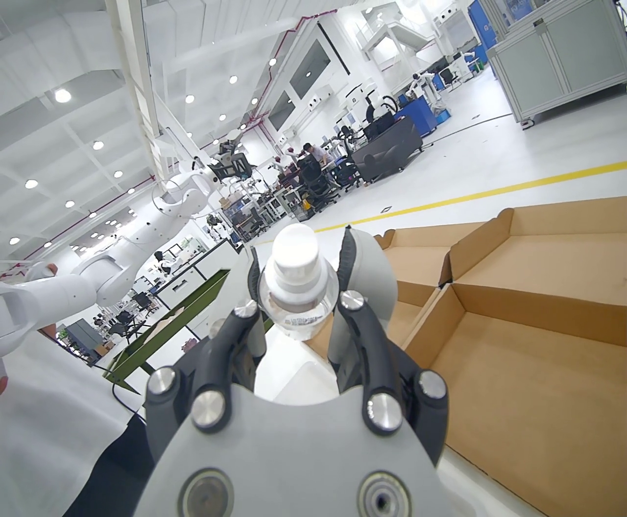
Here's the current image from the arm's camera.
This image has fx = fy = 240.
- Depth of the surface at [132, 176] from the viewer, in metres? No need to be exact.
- 7.14m.
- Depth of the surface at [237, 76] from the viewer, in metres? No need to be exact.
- 6.39m.
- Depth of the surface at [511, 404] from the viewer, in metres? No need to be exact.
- 0.26m.
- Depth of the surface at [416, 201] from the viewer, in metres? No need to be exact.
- 2.35m.
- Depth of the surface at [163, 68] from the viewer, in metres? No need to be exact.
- 4.10m.
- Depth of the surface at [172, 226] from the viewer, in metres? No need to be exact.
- 0.62m.
